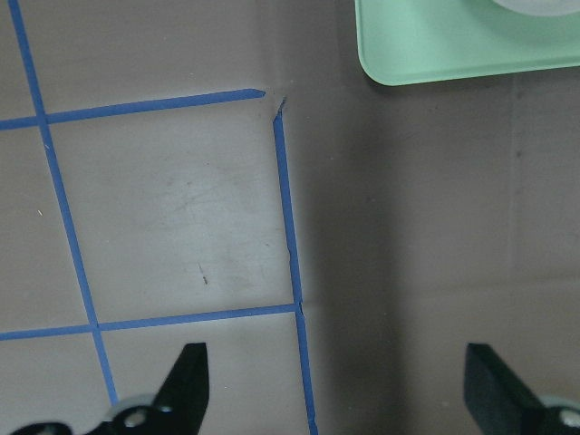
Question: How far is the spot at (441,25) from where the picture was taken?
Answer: 41.1 cm

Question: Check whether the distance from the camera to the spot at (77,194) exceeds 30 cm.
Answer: Yes

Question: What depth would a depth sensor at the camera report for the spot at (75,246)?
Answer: 47.4 cm

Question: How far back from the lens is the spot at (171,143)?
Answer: 44.2 cm

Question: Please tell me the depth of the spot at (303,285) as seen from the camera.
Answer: 48.7 cm

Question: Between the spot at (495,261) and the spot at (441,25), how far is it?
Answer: 25.9 cm

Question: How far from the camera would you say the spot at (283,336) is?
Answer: 50.5 cm

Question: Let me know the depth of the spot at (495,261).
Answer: 47.8 cm

